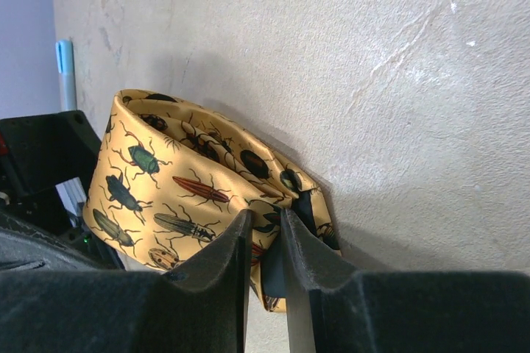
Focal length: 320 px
Does the fabric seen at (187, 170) appear on the left or right relative to the tool tip? left
